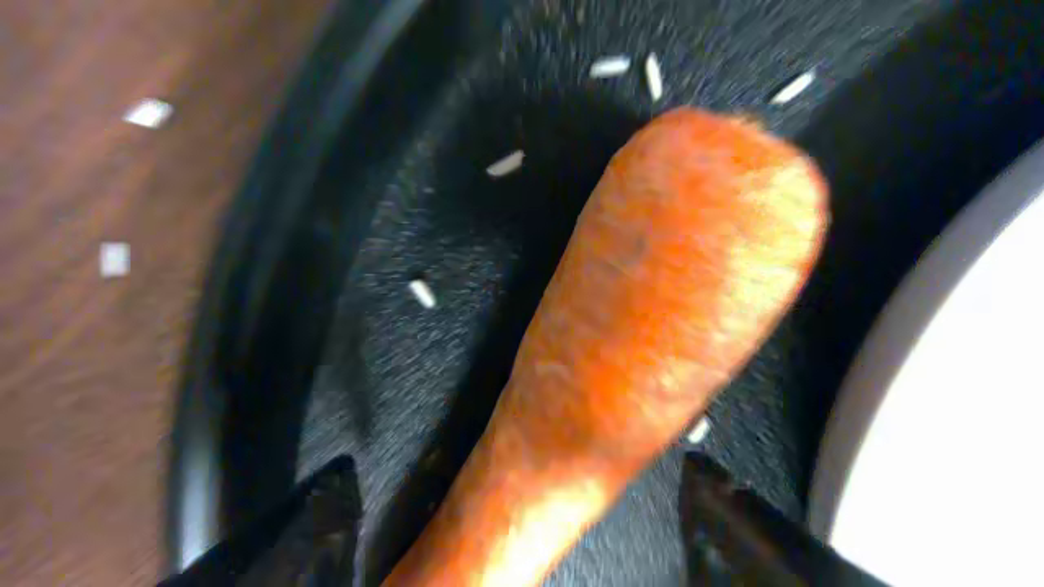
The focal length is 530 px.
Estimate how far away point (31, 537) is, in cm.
11.9
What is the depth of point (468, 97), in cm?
8.8
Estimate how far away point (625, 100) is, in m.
0.09
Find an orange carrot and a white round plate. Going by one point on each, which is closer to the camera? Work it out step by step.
Orange carrot: pixel (653, 310), depth ≈ 7.2 cm
White round plate: pixel (963, 426), depth ≈ 10.4 cm
Compare the depths: 7.2 < 10.4
Closer: orange carrot
